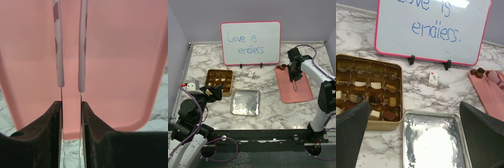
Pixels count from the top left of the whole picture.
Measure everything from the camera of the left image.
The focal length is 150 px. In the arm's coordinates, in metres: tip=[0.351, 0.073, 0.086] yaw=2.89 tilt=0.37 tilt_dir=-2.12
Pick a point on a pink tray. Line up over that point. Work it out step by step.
Pink tray: at (124, 52)
Spot straight below the gripper: (68, 74)
Error right in the picture: about 0.074 m
Error up in the picture: about 0.027 m
Picture right, in the arm's axes = (cos(yaw), sin(yaw)) = (cos(2.89), sin(2.89)) = (-0.969, 0.249)
Picture up, in the arm's axes = (-sin(yaw), cos(yaw)) = (-0.249, -0.969)
Move = error right * picture right + error up * picture up = 0.074 * (-0.969, 0.249) + 0.027 * (-0.249, -0.969) = (-0.078, -0.008) m
Target = tip + move = (0.351, 0.073) + (-0.078, -0.008) = (0.273, 0.065) m
Length of the move = sqrt((-0.078)^2 + (-0.008)^2) = 0.078 m
Lined up already (within 0.02 m)? 0.078 >= 0.02, so no
